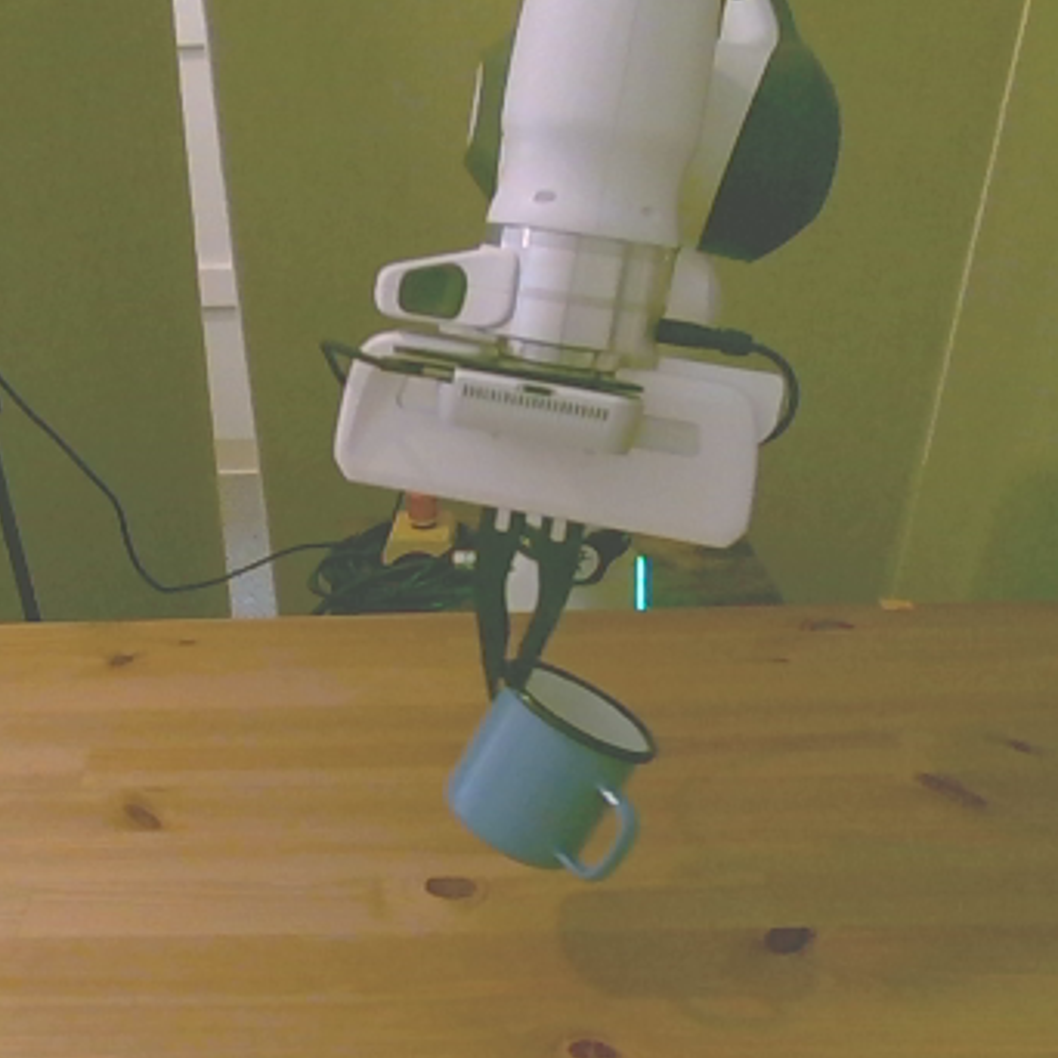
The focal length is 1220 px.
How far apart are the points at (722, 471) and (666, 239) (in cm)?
10.3
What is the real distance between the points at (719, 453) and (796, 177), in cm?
14.3
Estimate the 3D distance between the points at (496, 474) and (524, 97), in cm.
15.9
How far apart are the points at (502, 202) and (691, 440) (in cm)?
13.4
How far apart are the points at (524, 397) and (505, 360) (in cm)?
1.9
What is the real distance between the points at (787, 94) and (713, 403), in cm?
15.6
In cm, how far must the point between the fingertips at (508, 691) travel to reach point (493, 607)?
4.9
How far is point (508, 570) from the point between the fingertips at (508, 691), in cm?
6.7
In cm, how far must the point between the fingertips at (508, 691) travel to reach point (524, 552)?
7.6
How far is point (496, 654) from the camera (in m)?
0.612
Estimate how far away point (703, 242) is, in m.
0.610
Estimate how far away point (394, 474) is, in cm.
58.7
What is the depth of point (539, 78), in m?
0.500
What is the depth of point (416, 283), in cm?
54.3
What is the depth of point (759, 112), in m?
0.567
